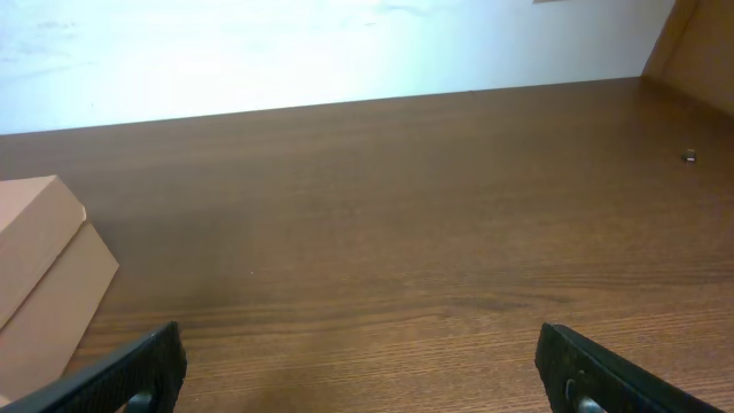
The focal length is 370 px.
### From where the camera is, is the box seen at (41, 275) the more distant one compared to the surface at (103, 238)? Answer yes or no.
No.

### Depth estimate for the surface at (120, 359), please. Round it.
~0.07 m.

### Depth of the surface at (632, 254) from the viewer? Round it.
~0.32 m.

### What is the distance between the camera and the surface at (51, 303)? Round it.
~0.25 m.

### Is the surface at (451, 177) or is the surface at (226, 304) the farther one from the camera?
The surface at (451, 177).

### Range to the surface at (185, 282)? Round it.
~0.32 m.

